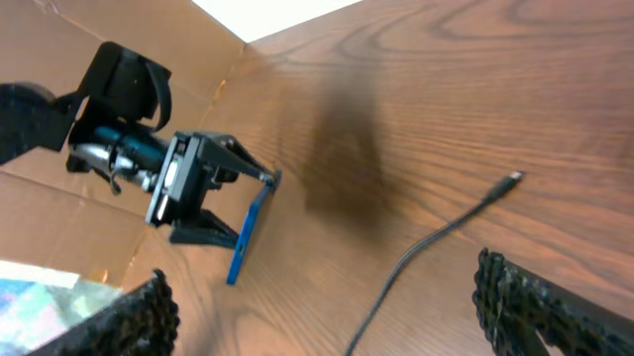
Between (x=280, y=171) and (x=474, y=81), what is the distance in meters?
0.310

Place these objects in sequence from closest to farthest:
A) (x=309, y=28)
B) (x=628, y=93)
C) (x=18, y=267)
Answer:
1. (x=628, y=93)
2. (x=309, y=28)
3. (x=18, y=267)

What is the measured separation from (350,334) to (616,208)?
9.30 inches

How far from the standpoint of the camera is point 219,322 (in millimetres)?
480

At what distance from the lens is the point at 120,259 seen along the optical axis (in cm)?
90.1

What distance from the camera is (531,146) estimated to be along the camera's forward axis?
0.863 feet

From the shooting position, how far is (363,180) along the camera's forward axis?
1.271ft

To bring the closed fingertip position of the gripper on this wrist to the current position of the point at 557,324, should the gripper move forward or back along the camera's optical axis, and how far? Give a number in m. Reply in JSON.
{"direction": "back", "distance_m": 0.030}

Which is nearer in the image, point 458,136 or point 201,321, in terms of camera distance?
point 458,136

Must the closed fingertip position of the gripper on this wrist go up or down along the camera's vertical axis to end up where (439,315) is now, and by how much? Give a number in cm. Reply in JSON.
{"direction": "down", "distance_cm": 8.0}

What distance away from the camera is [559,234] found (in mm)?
226

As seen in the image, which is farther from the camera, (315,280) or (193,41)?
(193,41)

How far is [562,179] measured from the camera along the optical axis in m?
0.238

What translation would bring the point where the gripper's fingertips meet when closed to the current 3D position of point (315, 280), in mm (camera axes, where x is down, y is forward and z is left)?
(87, 281, -2)

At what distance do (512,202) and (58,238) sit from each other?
3.257 feet

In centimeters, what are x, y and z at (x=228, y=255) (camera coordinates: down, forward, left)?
(13.3, 54.0, 14.4)

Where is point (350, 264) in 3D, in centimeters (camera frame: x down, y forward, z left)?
(9.6, 35.0, -3.9)

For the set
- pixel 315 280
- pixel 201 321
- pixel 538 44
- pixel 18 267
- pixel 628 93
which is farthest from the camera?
pixel 18 267

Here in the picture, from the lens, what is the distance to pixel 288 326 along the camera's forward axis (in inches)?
14.82

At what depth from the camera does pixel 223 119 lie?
83.5 centimetres

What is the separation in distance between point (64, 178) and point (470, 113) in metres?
0.918

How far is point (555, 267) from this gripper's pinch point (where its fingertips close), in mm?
211

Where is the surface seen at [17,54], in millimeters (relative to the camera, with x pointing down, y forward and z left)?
(-268, 703, 654)

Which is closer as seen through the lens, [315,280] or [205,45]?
[315,280]

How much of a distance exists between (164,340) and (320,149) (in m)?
0.398

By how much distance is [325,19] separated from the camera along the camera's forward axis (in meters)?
0.647

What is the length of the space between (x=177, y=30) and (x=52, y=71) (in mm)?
317
